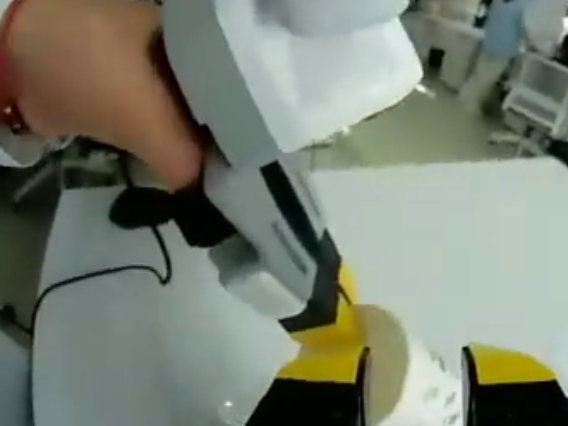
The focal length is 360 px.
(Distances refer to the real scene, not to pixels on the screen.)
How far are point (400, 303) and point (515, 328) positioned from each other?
0.513 ft

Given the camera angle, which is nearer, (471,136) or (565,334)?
(565,334)

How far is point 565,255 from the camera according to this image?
48.9 cm

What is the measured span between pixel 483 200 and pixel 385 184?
0.645ft

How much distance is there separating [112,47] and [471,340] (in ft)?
1.407

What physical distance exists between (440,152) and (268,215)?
2.623 metres

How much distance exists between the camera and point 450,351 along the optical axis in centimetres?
35.7

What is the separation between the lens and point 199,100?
99mm

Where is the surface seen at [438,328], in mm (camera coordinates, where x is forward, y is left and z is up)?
(383, -171, -140)

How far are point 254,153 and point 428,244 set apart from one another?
18.03 inches

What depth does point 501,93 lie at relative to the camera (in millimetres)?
2796

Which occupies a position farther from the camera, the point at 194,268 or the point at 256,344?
the point at 194,268

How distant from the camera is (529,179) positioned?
0.699 metres

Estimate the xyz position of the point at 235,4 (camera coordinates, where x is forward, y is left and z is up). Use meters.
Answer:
(0.082, 0.016, 0.051)

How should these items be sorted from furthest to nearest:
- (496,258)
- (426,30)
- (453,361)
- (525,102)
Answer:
1. (426,30)
2. (525,102)
3. (496,258)
4. (453,361)

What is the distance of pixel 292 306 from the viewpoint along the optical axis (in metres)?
0.134

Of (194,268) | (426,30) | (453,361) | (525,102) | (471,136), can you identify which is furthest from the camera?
(426,30)

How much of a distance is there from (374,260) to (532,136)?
2.863 meters

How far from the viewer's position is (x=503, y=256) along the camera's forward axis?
48.4 cm

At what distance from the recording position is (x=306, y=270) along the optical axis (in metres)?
0.143

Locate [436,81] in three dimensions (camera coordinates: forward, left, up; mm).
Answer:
(3978, -1817, 1632)

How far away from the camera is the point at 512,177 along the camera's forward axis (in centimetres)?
69.4

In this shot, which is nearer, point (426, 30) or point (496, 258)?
point (496, 258)
